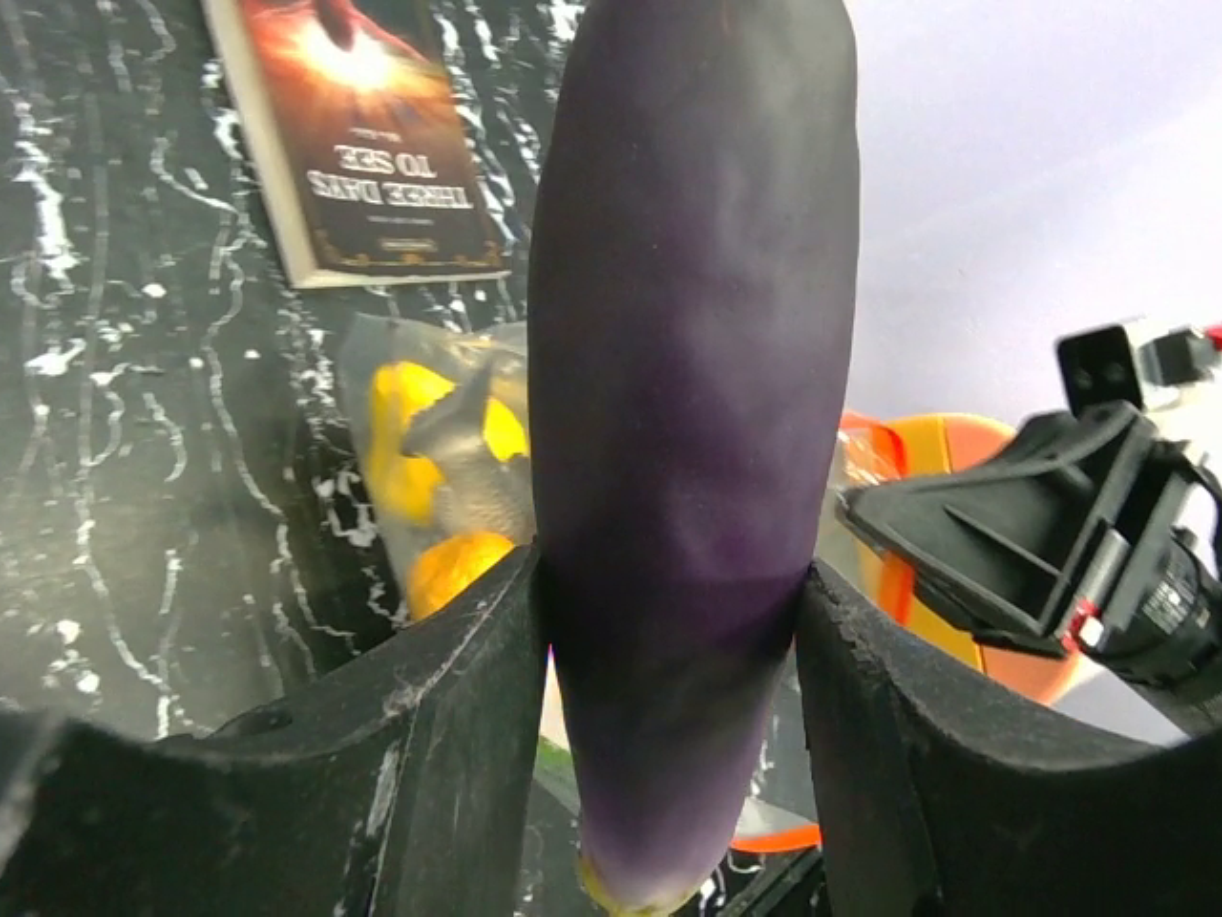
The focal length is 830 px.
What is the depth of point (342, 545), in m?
0.416
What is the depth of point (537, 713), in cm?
13.4
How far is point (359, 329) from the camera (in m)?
0.424
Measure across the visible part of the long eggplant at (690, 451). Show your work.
True size ≈ 4.4 cm
Edge pixels: (533, 451), (829, 451)
Size in pixels = 829 − 533 = 296 px
